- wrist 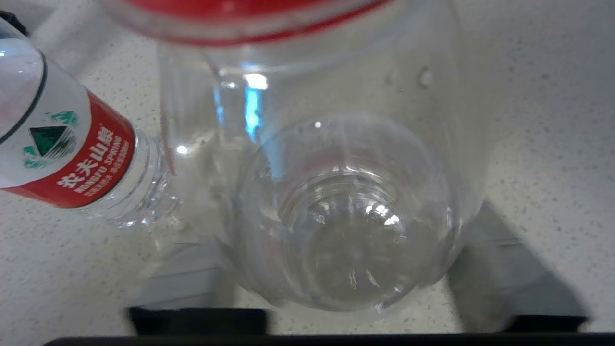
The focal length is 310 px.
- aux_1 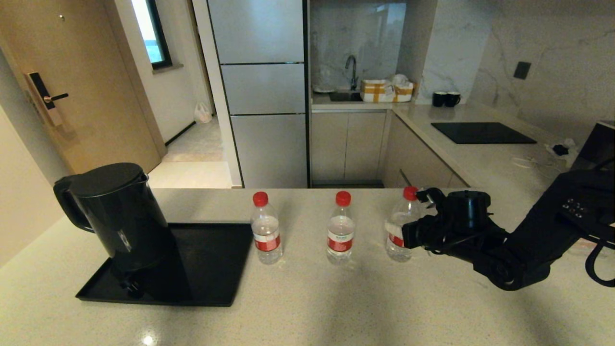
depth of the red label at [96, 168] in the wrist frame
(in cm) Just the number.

15.2

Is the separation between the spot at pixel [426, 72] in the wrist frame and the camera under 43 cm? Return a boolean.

True

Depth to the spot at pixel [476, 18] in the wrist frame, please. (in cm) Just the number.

24.6

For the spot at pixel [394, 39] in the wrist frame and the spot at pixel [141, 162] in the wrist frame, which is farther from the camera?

spot at pixel [394, 39] in the wrist frame

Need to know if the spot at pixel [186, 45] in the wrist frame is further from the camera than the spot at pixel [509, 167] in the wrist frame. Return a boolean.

True

